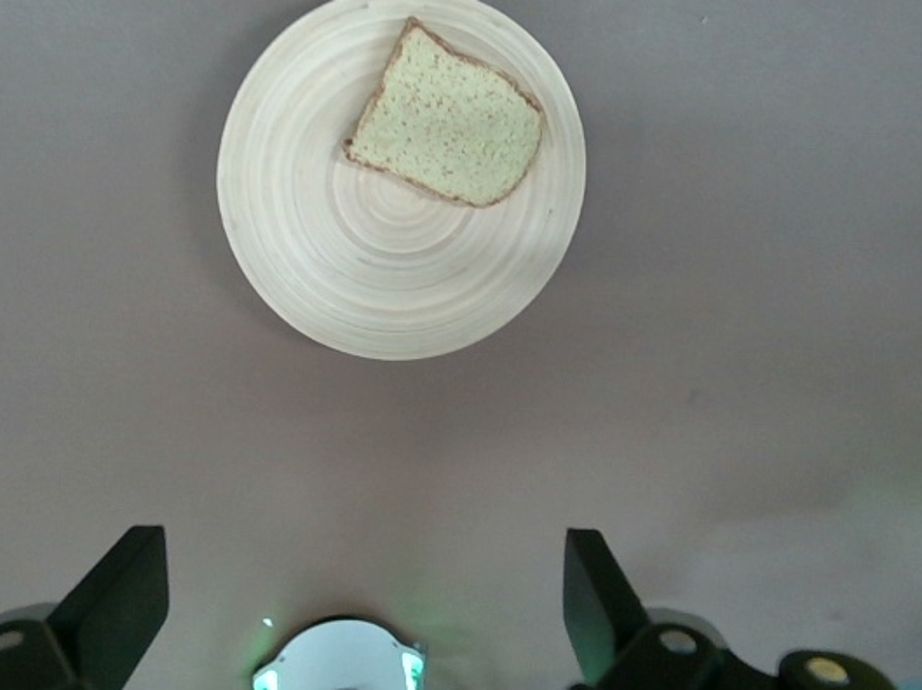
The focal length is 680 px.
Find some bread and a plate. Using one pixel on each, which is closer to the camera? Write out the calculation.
Bread: pixel (447, 122), depth: about 53.5 cm
Plate: pixel (386, 270), depth: about 59.3 cm
Compare the depths: 53.5 < 59.3
Answer: bread
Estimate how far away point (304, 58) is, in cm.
50.2
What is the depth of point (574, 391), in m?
0.696
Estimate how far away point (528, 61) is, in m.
0.526
